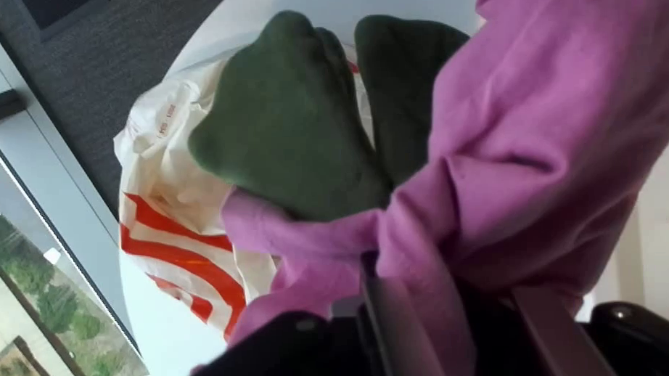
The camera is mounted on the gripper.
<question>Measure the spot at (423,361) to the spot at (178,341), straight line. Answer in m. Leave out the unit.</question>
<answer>0.693</answer>
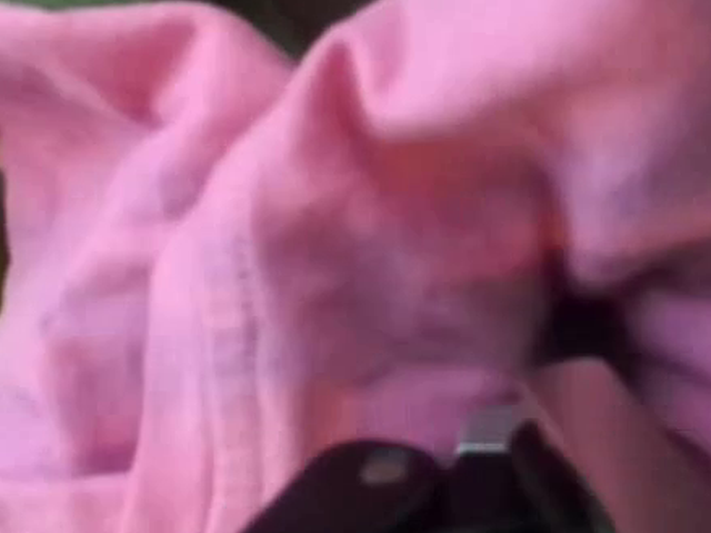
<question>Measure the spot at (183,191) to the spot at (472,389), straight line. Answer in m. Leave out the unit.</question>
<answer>0.043</answer>
